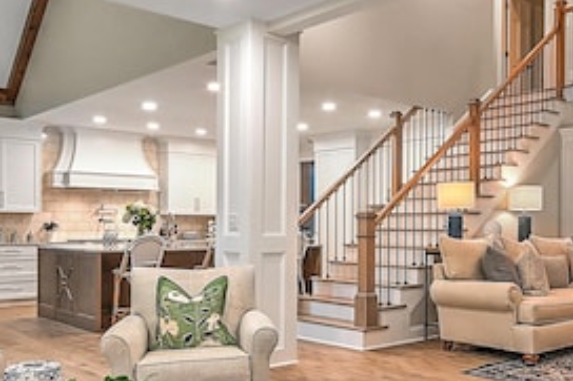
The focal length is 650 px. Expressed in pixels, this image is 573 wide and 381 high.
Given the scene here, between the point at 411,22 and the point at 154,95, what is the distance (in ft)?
10.6

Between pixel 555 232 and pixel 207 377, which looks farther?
pixel 555 232

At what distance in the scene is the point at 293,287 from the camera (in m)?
5.17

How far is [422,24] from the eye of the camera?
8.23m

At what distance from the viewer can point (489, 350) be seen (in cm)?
561

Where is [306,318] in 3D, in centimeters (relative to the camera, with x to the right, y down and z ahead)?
(22, 128, 637)

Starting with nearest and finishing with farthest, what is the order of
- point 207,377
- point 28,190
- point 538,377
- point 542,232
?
point 207,377 → point 538,377 → point 542,232 → point 28,190

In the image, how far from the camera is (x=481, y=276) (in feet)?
18.5

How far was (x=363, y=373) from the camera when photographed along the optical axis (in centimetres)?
482

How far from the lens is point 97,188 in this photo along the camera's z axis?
10667 millimetres

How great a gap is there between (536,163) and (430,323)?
2486 mm

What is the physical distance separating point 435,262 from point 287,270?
6.43ft

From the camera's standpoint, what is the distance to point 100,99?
8114mm

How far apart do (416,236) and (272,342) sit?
169 inches

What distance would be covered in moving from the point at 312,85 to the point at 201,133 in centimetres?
358

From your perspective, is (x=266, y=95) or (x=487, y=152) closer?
(x=266, y=95)

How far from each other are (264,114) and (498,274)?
2474 mm

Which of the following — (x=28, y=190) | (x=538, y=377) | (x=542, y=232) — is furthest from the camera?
(x=28, y=190)

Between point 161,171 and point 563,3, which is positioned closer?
point 563,3

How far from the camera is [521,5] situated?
31.5ft

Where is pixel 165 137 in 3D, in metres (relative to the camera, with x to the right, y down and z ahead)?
(-1.95, -0.85, 11.07)

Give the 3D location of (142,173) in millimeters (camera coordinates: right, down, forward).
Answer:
(-2287, -247, 10839)

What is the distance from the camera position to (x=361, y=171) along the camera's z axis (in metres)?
9.33
